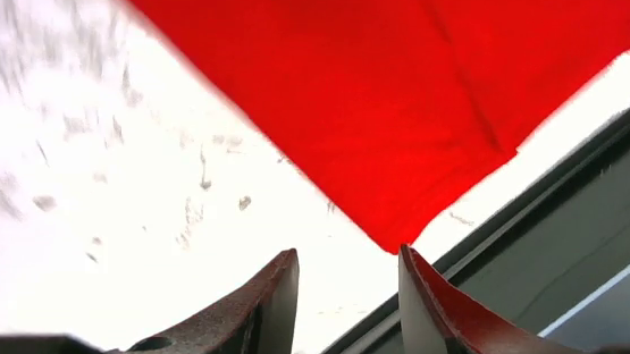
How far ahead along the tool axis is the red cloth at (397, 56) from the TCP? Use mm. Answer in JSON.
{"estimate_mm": 138}

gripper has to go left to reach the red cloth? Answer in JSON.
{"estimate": false}

